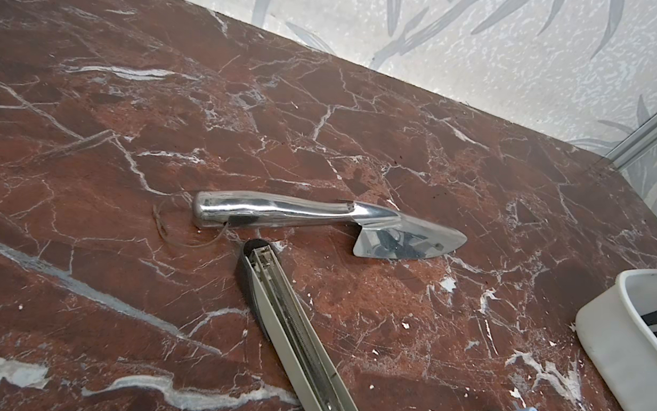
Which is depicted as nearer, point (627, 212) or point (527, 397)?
point (527, 397)

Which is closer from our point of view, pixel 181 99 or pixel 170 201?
pixel 170 201

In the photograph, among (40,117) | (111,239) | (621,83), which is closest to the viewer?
(111,239)

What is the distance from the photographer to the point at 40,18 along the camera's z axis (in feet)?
1.15

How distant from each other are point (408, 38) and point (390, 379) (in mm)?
520

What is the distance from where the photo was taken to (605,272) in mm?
500

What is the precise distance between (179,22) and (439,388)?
1.563 feet

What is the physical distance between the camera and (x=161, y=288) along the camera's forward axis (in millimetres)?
234

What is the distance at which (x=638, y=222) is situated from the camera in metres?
0.66

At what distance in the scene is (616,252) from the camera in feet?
1.82

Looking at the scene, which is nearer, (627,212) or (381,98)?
(381,98)

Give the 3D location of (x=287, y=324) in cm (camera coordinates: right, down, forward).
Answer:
(-2.8, 7.3, 22.8)

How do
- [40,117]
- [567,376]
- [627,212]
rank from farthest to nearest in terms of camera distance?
[627,212] > [567,376] > [40,117]

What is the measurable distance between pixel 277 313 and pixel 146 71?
0.28 meters

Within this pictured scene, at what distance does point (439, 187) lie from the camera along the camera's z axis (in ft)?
1.52

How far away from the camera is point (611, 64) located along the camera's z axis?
707mm

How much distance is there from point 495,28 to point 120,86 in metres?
0.58

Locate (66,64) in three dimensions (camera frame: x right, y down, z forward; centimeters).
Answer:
(-24.7, -12.3, 32.6)

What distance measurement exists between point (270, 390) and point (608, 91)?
2.741 ft

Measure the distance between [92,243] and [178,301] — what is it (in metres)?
0.07

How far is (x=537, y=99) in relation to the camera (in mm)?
733

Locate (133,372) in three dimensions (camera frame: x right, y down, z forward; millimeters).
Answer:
(-114, 91, 196)

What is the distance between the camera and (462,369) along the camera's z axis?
0.985 ft
